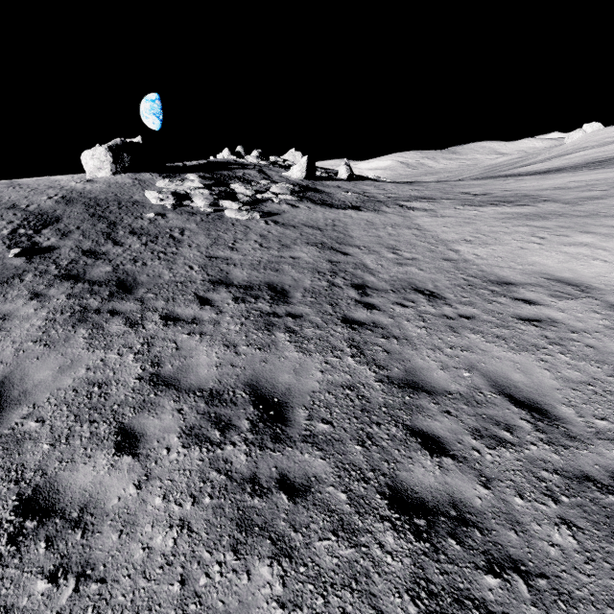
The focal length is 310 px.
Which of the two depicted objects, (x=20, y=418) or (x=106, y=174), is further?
(x=106, y=174)

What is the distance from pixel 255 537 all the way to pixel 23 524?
97.4 inches

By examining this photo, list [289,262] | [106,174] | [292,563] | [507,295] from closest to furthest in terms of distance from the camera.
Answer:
[292,563] → [507,295] → [289,262] → [106,174]

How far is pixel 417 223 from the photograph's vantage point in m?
15.5

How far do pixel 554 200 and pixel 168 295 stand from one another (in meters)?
19.3

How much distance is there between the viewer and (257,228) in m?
13.9

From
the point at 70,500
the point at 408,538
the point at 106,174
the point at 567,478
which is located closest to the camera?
the point at 408,538

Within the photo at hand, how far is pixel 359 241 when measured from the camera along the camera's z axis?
13.0 meters

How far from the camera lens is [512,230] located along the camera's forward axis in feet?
41.8

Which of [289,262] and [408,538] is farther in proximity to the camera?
[289,262]

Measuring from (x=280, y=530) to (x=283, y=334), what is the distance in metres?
3.82

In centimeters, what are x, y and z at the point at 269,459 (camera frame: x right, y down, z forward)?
(-49, 198, 400)

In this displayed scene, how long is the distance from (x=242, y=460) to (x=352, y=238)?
11.1 m

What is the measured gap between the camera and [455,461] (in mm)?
4039

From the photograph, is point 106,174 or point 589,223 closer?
point 589,223

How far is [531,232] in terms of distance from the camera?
12266 millimetres

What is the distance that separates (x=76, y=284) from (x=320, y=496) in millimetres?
8497

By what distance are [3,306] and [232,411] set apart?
671 centimetres

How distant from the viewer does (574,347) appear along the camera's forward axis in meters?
6.23

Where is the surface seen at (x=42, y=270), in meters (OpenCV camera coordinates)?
(-7.83, -1.09, 9.09)

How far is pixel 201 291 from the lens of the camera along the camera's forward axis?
8328 mm

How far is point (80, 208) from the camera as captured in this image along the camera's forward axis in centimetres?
1416

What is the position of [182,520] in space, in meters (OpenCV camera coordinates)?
(-1.34, 2.30, 3.31)
